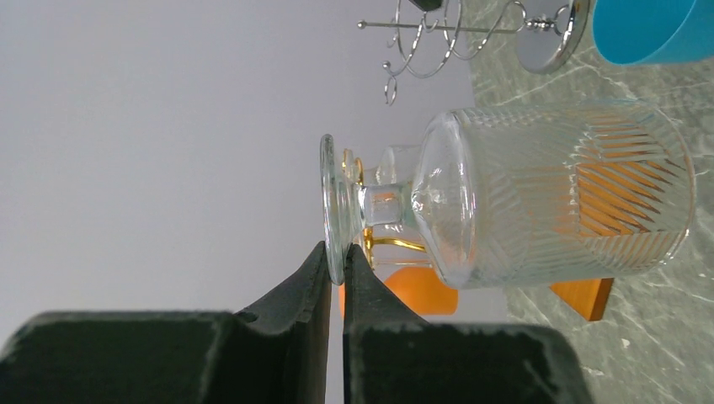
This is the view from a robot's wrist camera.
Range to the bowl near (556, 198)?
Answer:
Roughly 4.2 in from the viewpoint.
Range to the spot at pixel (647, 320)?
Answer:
Roughly 16.7 in from the viewpoint.
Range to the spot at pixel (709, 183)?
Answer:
Roughly 14.1 in from the viewpoint.
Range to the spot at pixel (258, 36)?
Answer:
Roughly 29.9 in from the viewpoint.
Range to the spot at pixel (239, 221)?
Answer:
Roughly 27.1 in from the viewpoint.
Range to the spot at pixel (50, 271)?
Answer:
Roughly 24.4 in from the viewpoint.
